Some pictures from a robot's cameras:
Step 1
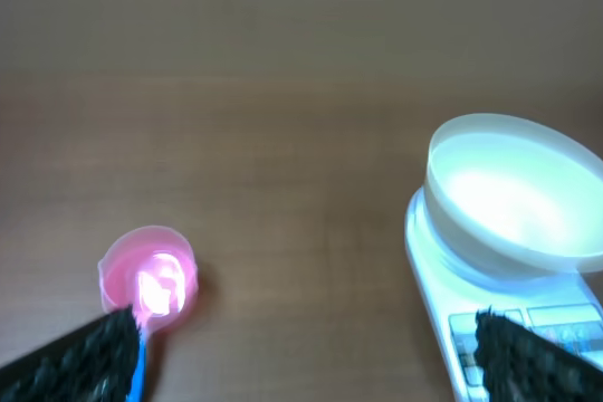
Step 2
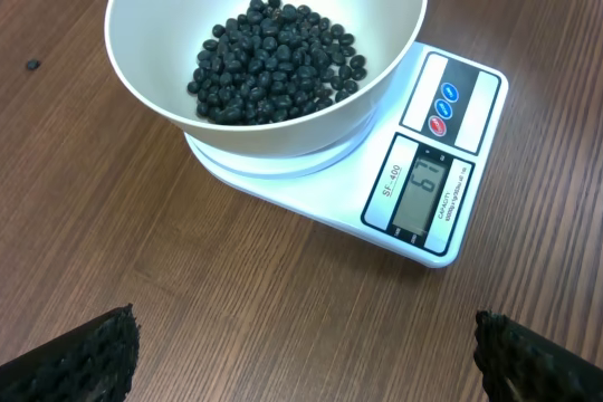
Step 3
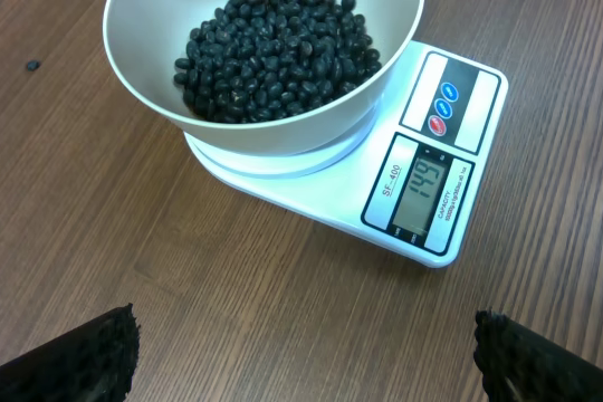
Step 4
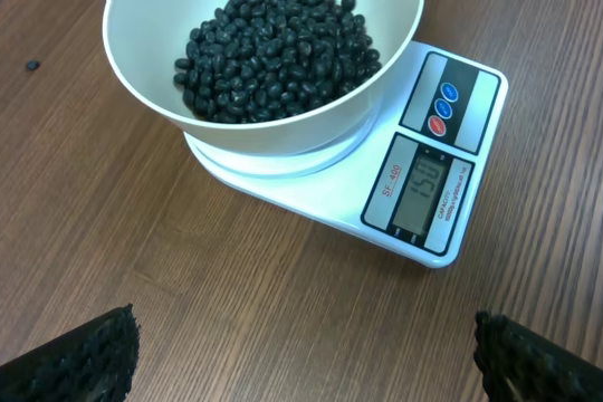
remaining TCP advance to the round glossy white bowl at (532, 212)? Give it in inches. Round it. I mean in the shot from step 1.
approximately 10 in
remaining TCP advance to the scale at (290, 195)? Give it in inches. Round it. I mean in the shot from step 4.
approximately 6 in
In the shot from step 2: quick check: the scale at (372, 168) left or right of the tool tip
right
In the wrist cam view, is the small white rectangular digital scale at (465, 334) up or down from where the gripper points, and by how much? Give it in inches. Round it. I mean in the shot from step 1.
6 in down
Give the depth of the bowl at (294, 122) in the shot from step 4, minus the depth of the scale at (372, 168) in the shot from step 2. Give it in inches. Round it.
-3 in
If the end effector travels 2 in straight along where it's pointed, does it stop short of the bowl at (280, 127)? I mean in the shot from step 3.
yes
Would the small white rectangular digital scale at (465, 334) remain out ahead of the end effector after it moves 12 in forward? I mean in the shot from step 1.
no
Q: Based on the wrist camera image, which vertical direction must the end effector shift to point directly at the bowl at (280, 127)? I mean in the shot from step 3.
up
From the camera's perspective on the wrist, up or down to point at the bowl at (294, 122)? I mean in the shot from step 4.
up
